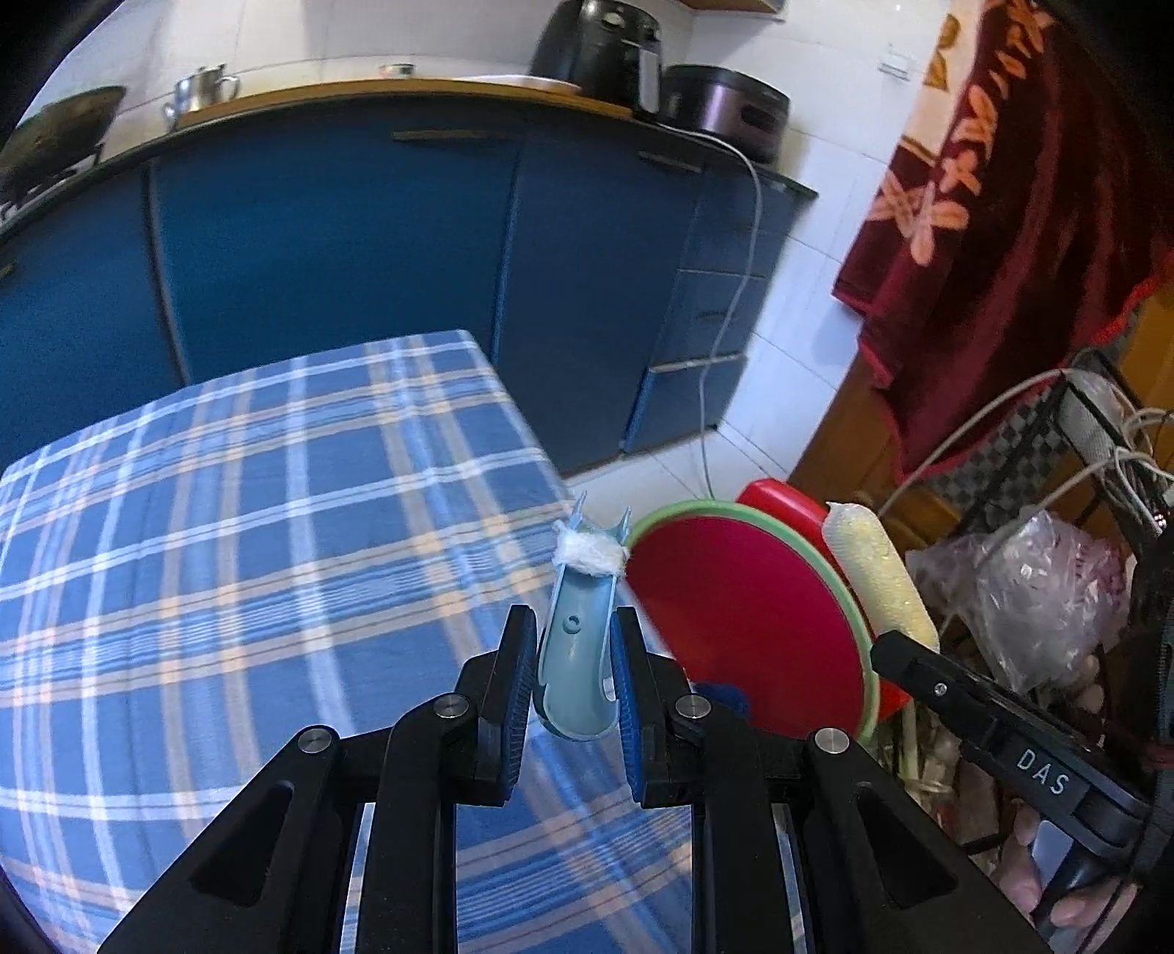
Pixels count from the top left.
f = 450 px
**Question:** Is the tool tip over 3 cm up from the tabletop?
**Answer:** Yes

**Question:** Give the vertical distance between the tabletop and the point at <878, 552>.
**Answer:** 9.1 cm

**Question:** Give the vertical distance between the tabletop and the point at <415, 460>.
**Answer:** 0.0 cm

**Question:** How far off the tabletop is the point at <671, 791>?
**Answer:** 11.3 cm

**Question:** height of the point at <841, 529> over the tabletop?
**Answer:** 9.0 cm

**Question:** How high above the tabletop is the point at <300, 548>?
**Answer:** 0.0 cm

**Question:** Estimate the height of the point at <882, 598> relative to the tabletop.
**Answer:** 7.9 cm

